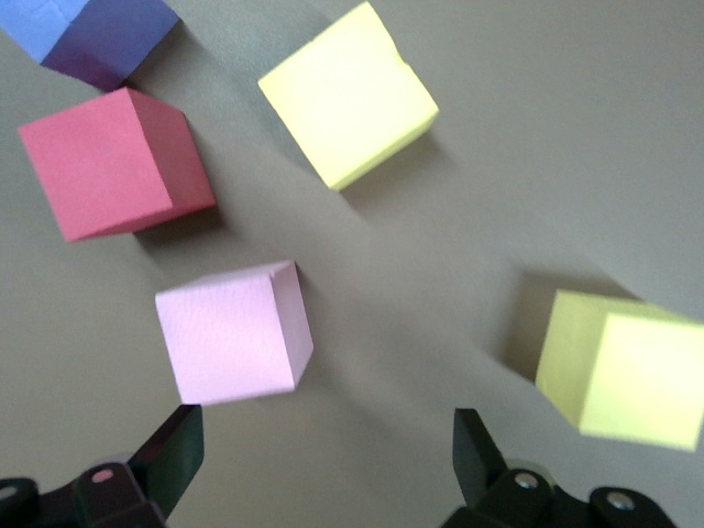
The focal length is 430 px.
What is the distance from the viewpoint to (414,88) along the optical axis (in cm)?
19.4

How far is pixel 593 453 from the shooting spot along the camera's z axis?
28.4 centimetres

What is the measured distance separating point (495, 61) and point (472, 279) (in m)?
0.13

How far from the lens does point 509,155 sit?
0.836ft

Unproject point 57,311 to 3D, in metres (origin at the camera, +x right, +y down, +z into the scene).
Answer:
(-0.197, 0.029, 0.280)

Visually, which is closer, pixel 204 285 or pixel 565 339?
pixel 204 285

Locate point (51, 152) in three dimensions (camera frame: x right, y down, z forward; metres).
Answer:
(-0.148, -0.057, 0.205)

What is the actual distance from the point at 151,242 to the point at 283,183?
3.68 inches

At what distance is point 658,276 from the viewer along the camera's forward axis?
263mm

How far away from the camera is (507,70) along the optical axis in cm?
24.7

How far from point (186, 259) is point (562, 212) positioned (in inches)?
9.31

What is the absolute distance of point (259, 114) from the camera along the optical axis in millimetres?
256

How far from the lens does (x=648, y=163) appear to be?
252 millimetres

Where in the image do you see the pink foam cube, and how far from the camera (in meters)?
(231, 330), 0.210 meters

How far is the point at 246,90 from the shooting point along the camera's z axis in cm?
25.4

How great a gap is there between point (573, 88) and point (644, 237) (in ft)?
0.33

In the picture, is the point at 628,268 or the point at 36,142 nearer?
the point at 36,142

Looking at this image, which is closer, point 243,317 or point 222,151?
point 243,317
